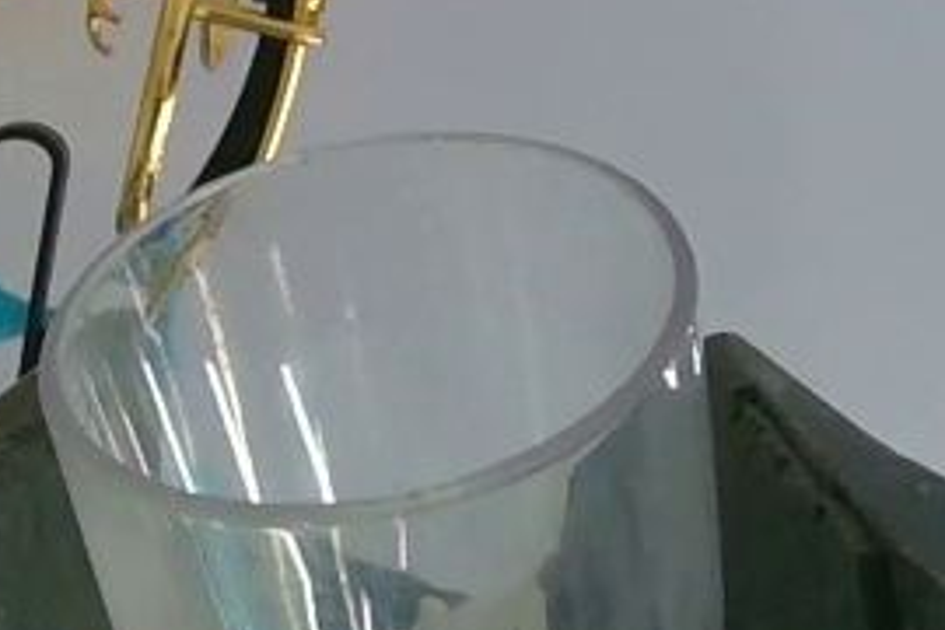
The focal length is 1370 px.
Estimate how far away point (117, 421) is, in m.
0.13
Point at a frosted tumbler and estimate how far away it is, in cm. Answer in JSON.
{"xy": [379, 421], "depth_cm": 15.2}
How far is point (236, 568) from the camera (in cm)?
10.2
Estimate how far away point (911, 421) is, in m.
1.02
